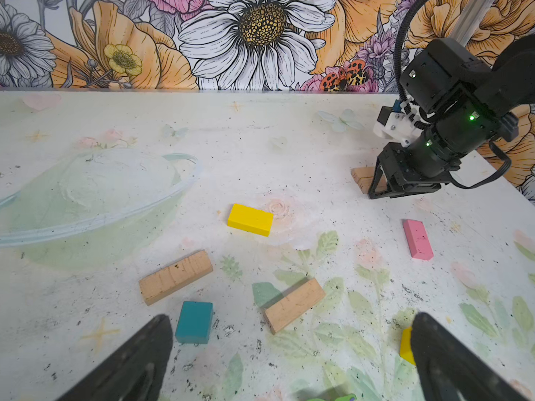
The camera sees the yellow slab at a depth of 14 inches.
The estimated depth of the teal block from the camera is 10 inches.
